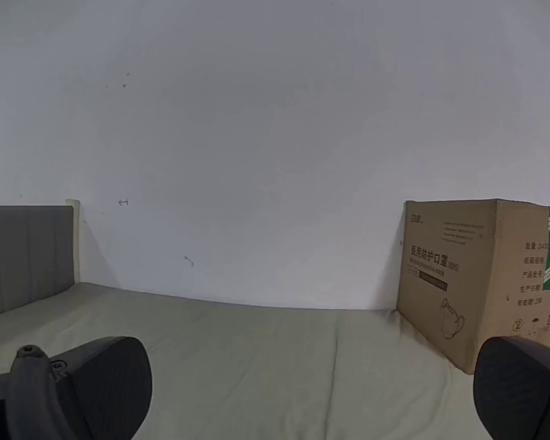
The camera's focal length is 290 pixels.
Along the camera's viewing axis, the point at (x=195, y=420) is 19in out.
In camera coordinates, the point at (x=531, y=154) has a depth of 45in.
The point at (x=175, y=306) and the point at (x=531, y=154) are 76in apart.
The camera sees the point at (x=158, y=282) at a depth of 48in.
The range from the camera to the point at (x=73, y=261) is 46in.
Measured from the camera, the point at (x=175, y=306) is 43in away.
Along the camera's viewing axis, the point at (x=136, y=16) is 46in out.
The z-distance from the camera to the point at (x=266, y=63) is 46in.
